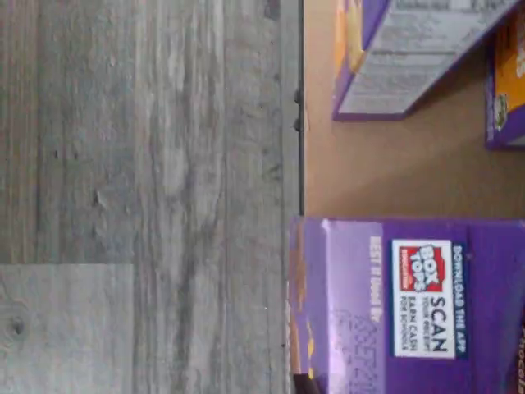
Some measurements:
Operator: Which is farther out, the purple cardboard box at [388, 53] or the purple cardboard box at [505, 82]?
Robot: the purple cardboard box at [505, 82]
